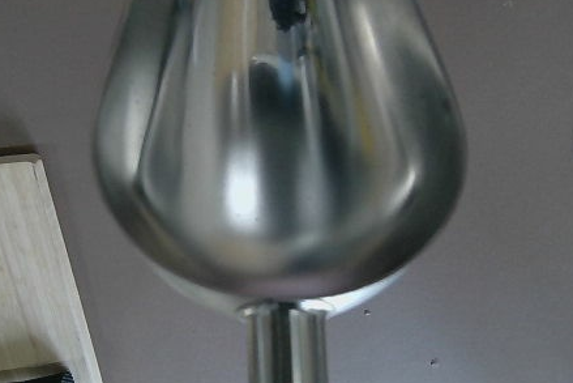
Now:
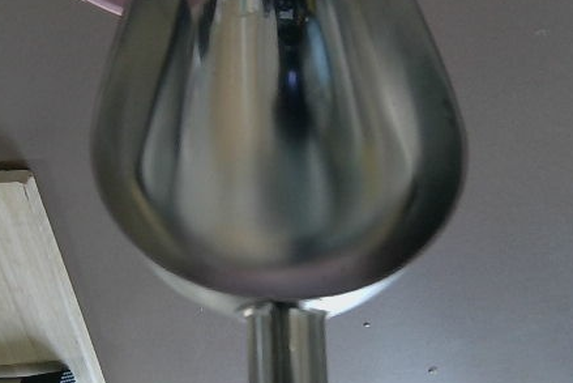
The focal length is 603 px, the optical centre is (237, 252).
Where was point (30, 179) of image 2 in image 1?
[39, 162]
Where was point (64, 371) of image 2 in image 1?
[65, 374]
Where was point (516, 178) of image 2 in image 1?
[499, 149]
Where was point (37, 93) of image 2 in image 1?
[49, 75]
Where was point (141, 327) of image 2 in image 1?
[143, 325]
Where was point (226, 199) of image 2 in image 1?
moved
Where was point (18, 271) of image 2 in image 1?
[23, 260]
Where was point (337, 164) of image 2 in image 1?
moved
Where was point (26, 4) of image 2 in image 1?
out of view
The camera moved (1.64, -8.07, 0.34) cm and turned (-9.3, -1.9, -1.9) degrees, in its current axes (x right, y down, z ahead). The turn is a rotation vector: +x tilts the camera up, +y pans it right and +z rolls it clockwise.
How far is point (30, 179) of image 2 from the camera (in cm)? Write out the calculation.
Same point in image 1: (39, 162)
Lens distortion: small
With the camera's turn undone = (39, 162) rotated by (9.3, 1.9, 1.9) degrees = (58, 54)
Parallax in y = 54 - 179 = -125 px
Pixels from centre = 54 - 252 = -198 px
Depth = (focal length * move down - pixels from centre * move ahead) / parallax = (603 * (-8.07) - (-198) * 0.34) / (-125) = (-4866.21 - (-67.32)) / (-125) = -4798.89 / (-125) = 38.4 cm
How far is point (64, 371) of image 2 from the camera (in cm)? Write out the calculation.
Same point in image 1: (65, 374)
Lens distortion: small
With the camera's turn undone = (65, 374) rotated by (9.3, 1.9, 1.9) degrees = (87, 269)
Parallax in y = 269 - 371 = -102 px
Pixels from centre = 269 - 252 = 17 px
Depth = (focal length * move down - pixels from centre * move ahead) / parallax = (603 * (-8.07) - 17 * 0.34) / (-102) = (-4866.21 - 5.78) / (-102) = -4871.99 / (-102) = 47.8 cm
